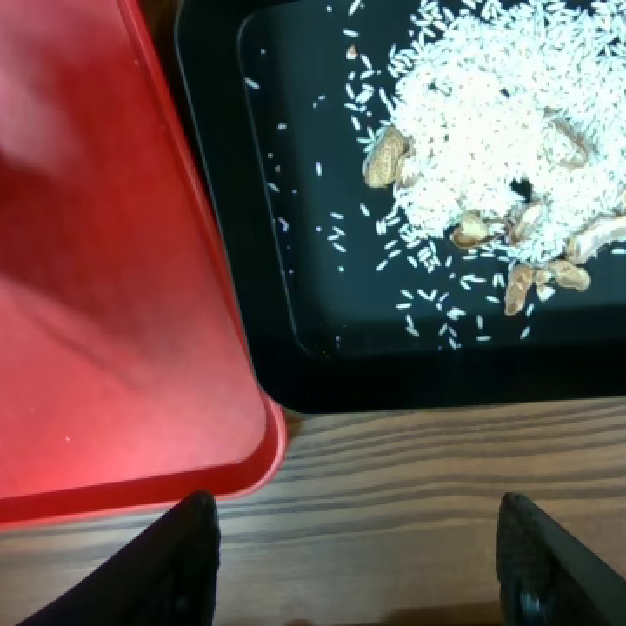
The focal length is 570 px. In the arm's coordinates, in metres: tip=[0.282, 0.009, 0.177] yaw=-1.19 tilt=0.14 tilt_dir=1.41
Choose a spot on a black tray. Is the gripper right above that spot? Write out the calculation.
Black tray: pixel (614, 345)
Going straight down, the gripper lands at: (404, 251)
Gap right in the picture: about 0.100 m
Gap up in the picture: about -0.041 m
Picture right, in the arm's axes = (cos(yaw), sin(yaw)) = (cos(-1.19), sin(-1.19)) = (0.372, -0.928)
Picture up, in the arm's axes = (-sin(yaw), cos(yaw)) = (0.928, 0.372)
Move = gap right * picture right + gap up * picture up = 0.100 * (0.372, -0.928) + (-0.041) * (0.928, 0.372) = (-0.001, -0.108) m
New position = tip + move = (0.282, 0.009) + (-0.001, -0.108) = (0.281, -0.099) m
Length of the move = sqrt((-0.001)^2 + (-0.108)^2) = 0.108 m
Lined up (within 0.02 m)? 0.108 >= 0.02, so no
